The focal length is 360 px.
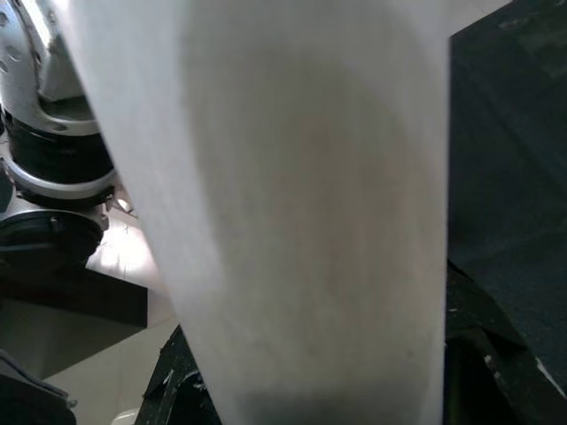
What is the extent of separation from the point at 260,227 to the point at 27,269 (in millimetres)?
249

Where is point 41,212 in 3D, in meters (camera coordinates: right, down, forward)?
(-0.144, 0.003, 0.213)

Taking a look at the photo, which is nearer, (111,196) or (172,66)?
(172,66)

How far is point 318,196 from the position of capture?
5.2cm

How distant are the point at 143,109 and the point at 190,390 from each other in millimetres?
49

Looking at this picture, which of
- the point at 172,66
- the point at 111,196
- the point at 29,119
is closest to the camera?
the point at 172,66

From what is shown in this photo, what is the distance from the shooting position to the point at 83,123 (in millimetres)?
185

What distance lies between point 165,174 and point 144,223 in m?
0.013

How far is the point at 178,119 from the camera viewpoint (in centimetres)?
4.8

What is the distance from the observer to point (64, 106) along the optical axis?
17.7 centimetres

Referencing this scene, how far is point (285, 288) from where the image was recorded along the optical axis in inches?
2.17

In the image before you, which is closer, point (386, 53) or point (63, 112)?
point (386, 53)

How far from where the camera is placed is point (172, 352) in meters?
0.073

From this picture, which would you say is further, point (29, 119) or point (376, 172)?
point (29, 119)

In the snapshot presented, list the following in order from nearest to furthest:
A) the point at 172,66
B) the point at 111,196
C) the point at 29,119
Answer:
1. the point at 172,66
2. the point at 29,119
3. the point at 111,196

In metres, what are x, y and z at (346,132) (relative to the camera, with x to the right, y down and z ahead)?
(0.009, -0.011, 0.050)

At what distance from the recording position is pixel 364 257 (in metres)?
0.056

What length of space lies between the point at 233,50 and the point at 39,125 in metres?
0.175

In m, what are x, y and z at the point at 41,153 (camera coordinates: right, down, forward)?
(-0.130, -0.029, 0.193)

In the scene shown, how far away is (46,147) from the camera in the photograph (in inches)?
7.48

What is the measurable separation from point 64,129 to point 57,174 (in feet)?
0.110

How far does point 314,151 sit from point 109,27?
1.22 inches

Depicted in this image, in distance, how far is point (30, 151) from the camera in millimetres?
191
